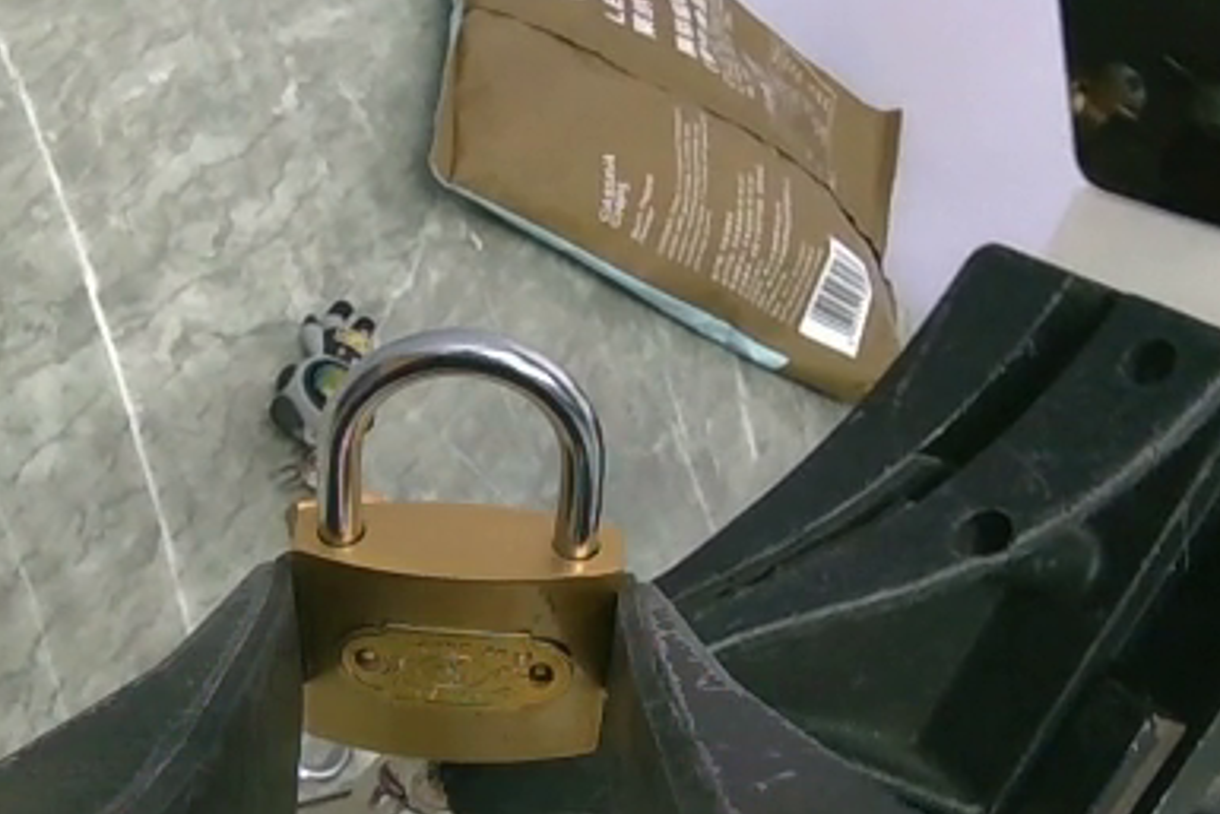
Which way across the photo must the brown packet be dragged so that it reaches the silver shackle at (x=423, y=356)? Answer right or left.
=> left
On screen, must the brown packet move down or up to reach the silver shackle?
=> down
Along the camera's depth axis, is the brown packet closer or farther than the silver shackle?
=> farther
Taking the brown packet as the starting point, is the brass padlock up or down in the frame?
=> down
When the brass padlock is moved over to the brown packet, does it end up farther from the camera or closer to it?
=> farther
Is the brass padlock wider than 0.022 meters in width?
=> yes
